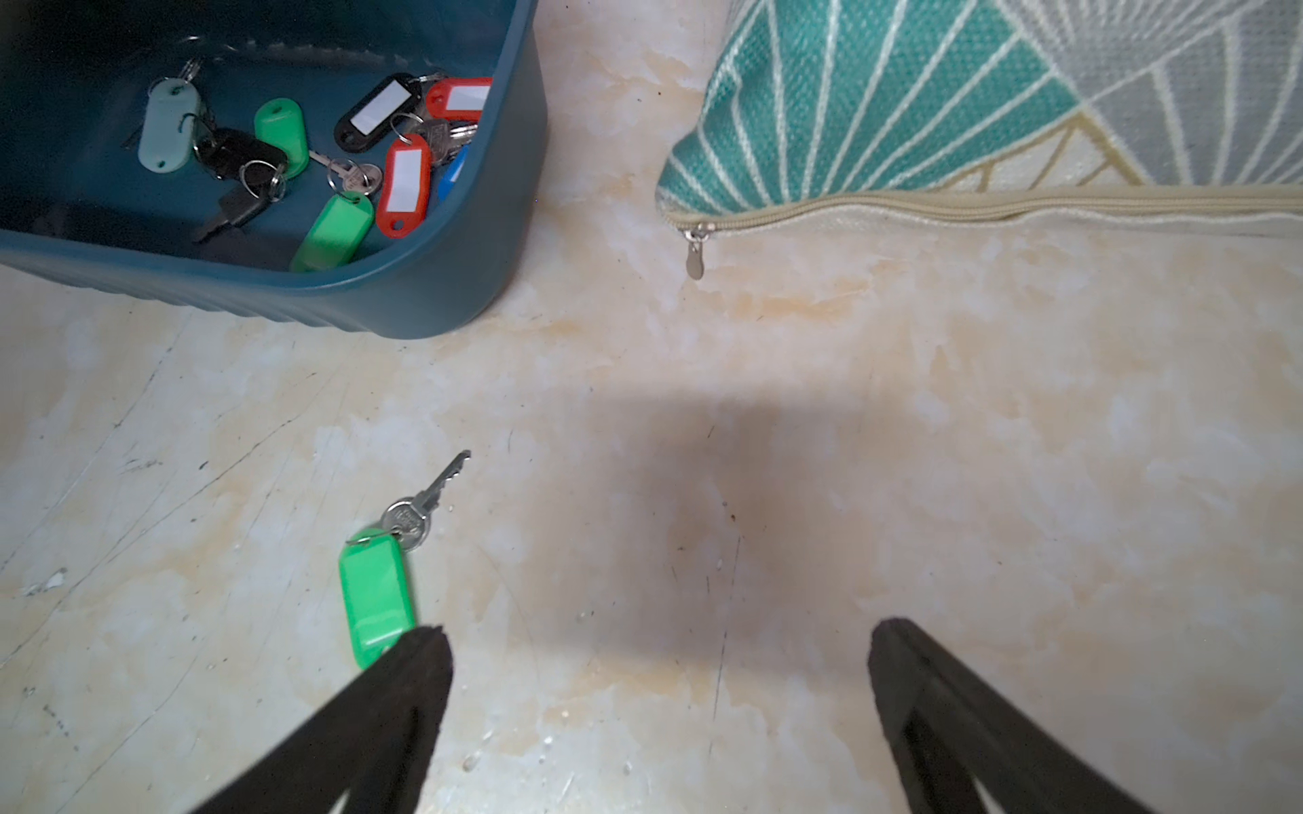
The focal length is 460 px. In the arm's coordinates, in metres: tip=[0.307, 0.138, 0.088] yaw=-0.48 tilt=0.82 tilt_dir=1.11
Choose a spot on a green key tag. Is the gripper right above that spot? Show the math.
Green key tag: at (346, 218)
Where the gripper would land: (662, 625)
Gap right in the image: about -0.147 m
Gap up in the image: about 0.158 m
Image right, in the arm's axes = (cos(yaw), sin(yaw)) = (cos(-0.48), sin(-0.48)) = (0.887, -0.462)
Image up, in the arm's axes = (-sin(yaw), cos(yaw)) = (0.462, 0.887)
Move = gap right * image right + gap up * image up = -0.147 * (0.887, -0.462) + 0.158 * (0.462, 0.887) = (-0.057, 0.208) m
Goal = tip + move = (0.307, 0.138) + (-0.057, 0.208) = (0.250, 0.346) m
Length of the move = sqrt((-0.057)^2 + 0.208^2) = 0.216 m
Lined up (within 0.02 m)? 0.216 >= 0.02, so no
